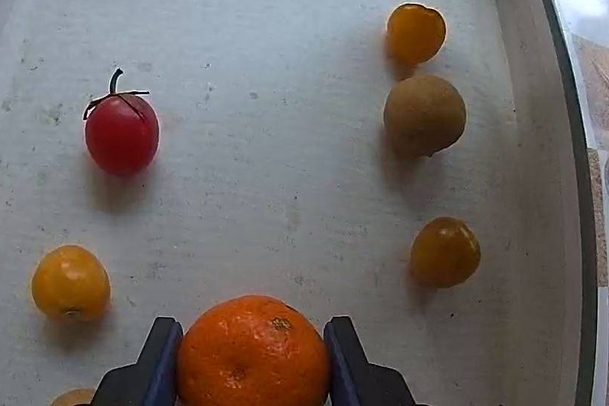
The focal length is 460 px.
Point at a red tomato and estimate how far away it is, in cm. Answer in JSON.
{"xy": [121, 123], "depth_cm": 12.3}
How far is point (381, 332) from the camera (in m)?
0.137
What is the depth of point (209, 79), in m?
0.148
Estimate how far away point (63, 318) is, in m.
0.115
